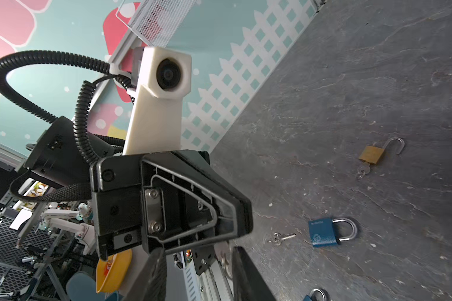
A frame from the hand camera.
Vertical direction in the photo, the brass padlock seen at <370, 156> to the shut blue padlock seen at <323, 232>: down.
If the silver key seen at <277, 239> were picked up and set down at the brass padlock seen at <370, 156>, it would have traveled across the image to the right.
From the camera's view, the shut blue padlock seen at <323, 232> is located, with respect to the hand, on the right.
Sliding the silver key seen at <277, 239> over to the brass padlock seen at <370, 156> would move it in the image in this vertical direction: up.
